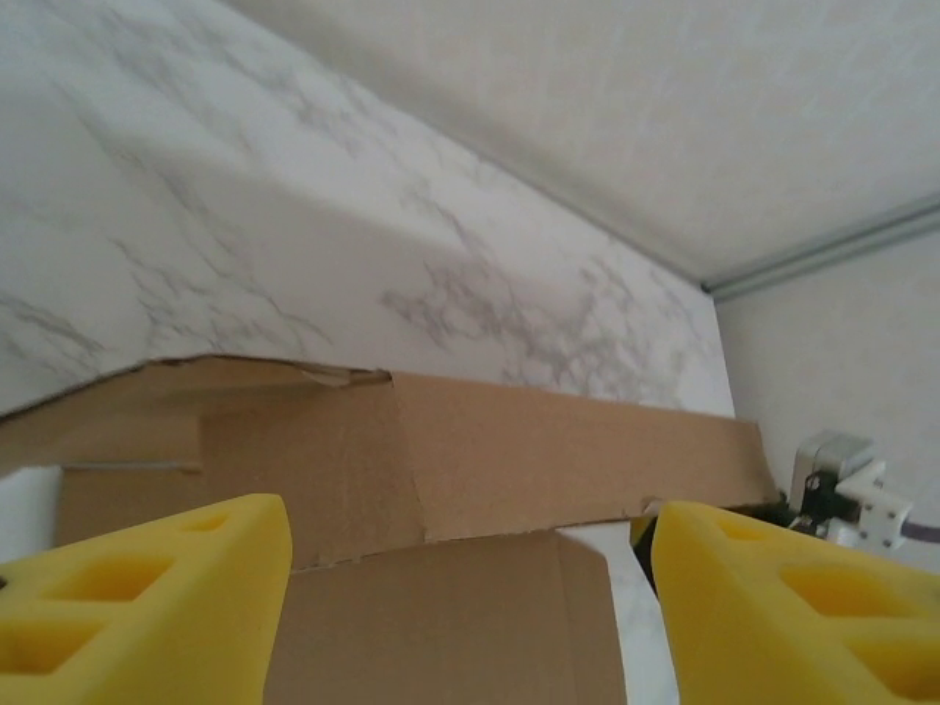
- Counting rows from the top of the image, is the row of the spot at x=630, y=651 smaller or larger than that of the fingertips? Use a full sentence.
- The row number is larger for the spot at x=630, y=651.
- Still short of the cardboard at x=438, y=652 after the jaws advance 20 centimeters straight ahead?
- no
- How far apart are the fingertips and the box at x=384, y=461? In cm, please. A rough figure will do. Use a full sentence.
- From the end effector fingertips to the box at x=384, y=461 it is 6 centimeters.
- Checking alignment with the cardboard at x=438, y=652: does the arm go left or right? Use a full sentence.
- From the hand's current position, the cardboard at x=438, y=652 is to the left.
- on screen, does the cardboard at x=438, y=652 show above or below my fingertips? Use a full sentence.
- In the 2D image, the cardboard at x=438, y=652 is below the fingertips.
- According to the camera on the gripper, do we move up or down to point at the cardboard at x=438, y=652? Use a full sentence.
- To line up on the cardboard at x=438, y=652, the camera view shows the gripper should go down.
